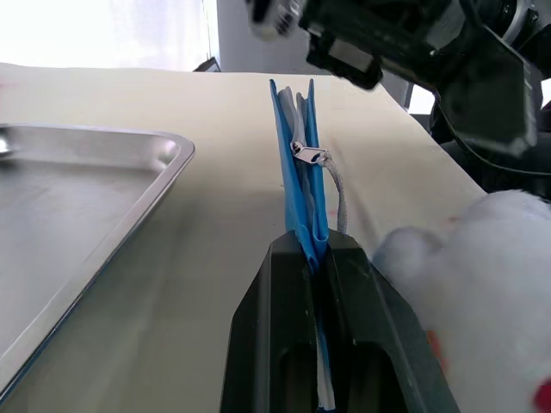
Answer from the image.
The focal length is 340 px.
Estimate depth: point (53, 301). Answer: 130 mm
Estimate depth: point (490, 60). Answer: 125 mm
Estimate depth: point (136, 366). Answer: 142 mm
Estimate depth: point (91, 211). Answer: 244 mm
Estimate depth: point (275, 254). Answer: 75 mm
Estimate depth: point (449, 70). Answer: 135 mm
